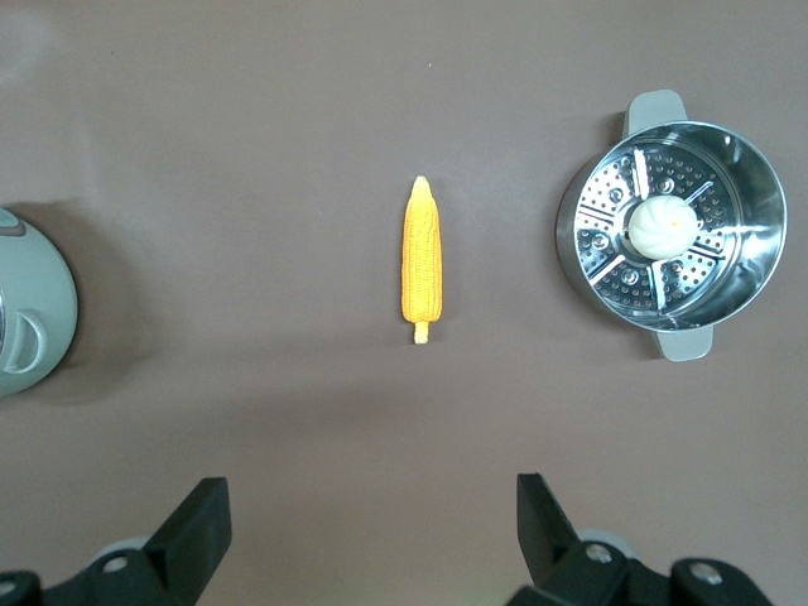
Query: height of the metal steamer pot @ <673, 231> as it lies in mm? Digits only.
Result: 73
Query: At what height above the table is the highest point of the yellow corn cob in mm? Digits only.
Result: 42
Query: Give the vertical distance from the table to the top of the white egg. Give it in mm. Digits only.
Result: 46
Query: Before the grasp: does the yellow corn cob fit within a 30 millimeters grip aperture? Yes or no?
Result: no
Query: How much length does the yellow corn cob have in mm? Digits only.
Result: 204
